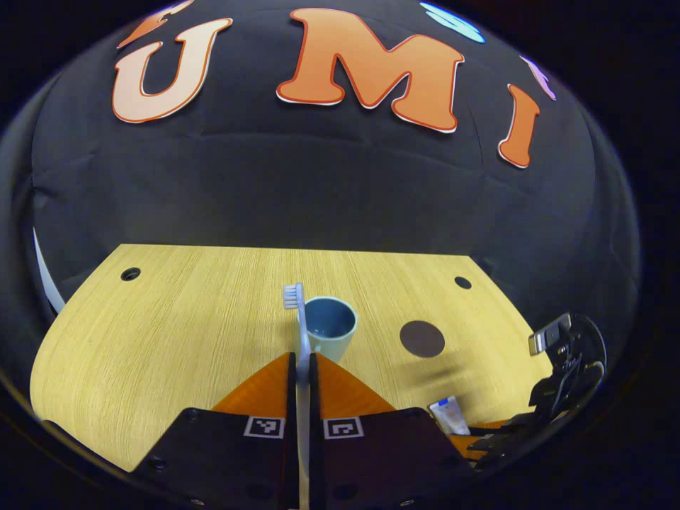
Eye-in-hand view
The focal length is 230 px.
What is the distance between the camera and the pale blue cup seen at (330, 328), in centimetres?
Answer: Roughly 33.8 centimetres.
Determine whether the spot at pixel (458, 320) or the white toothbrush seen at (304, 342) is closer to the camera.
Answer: The white toothbrush seen at (304, 342).
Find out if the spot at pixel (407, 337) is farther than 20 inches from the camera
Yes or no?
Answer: No.
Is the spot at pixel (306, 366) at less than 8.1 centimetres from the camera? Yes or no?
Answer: No.
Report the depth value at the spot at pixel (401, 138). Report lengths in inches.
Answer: Roughly 16.1 inches.
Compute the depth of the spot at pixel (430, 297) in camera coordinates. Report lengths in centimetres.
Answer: Roughly 51.5 centimetres.
